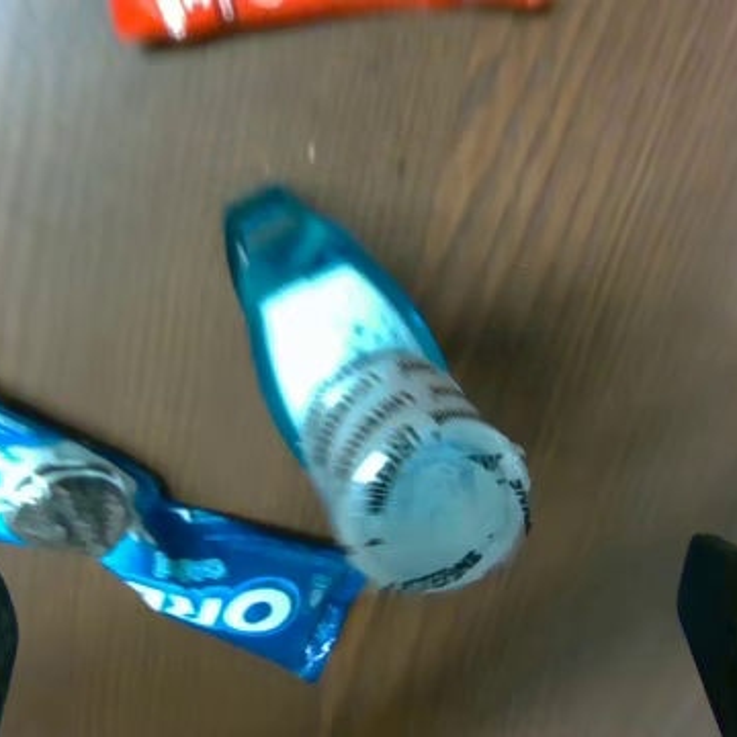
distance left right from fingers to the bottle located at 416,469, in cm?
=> 1.4 centimetres right.
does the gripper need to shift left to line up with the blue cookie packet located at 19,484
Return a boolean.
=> True
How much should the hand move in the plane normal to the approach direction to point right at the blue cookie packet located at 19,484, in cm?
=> 11.0 centimetres left and 6.5 centimetres down.
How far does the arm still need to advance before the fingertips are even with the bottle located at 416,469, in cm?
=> 1.2 centimetres.
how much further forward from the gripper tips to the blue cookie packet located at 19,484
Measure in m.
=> 0.124 metres.
